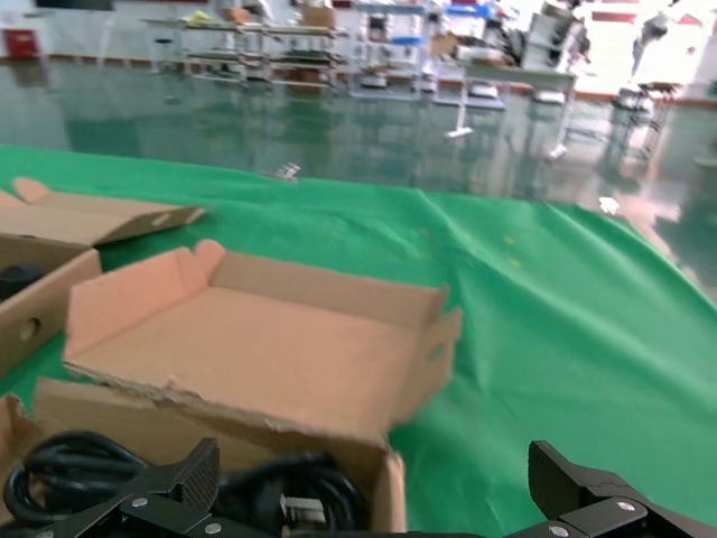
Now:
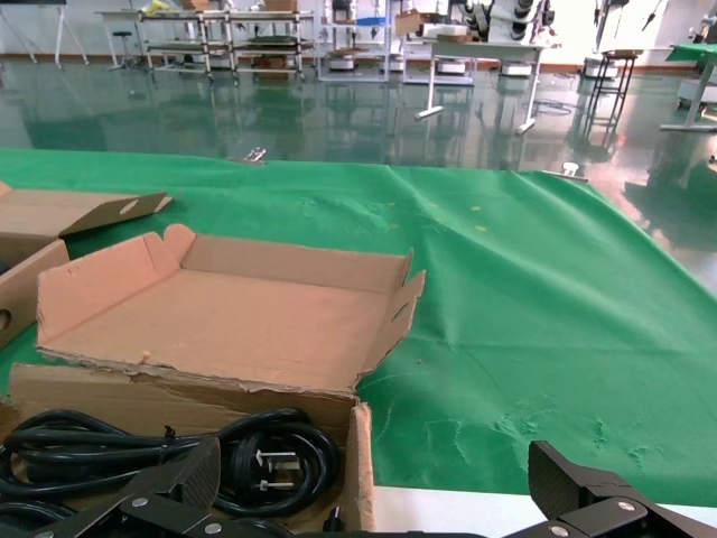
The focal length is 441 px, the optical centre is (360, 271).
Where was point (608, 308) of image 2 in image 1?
[651, 361]
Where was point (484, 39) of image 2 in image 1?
[518, 65]
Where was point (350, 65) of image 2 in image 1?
[382, 82]
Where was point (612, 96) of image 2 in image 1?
[646, 128]
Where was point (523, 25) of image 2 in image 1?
[559, 52]
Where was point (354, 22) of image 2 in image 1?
[389, 41]
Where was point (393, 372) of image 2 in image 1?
[423, 416]
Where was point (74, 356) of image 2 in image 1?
[99, 375]
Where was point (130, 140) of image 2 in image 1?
[163, 144]
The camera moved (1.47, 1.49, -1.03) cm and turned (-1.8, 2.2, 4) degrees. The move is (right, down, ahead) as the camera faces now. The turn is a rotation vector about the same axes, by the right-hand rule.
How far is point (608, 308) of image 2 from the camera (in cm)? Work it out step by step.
In image 1: (651, 361)
Lens distortion: small
Without the rotation = (651, 361) rotated by (1.8, -2.2, -4) degrees = (631, 325)
Disparity in x = 631 - 608 = 23 px
Pixels from centre = 631 - 360 = 271 px
Depth = (focal length * move right - pixels from centre * move ahead) / disparity = (441 * 1.47 - 271 * (-1.03)) / 23 = (648.27 - (-279.13)) / 23 = 927.4 / 23 = 40.3 cm
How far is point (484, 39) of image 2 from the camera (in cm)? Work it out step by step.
In image 1: (518, 65)
Lens distortion: small
Without the rotation = (518, 65) rotated by (1.8, -2.2, -4) degrees = (486, 41)
Disparity in x = 486 - 484 = 2 px, too small to triangulate
Depth ≈ 282.2 cm
